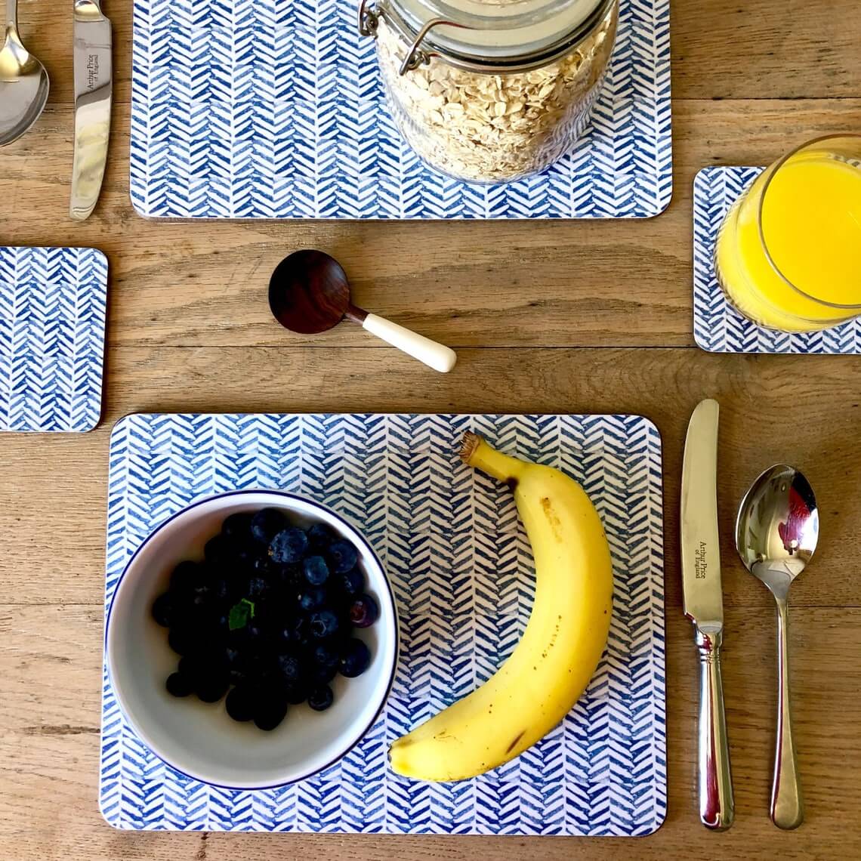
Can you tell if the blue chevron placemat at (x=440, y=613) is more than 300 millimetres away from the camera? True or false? True
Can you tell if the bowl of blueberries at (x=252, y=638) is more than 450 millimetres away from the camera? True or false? True
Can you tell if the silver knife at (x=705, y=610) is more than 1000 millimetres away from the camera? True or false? False
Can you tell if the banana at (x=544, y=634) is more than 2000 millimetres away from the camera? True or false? False
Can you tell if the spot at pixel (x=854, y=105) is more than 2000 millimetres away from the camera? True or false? False
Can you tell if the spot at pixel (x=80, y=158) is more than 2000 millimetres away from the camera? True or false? False
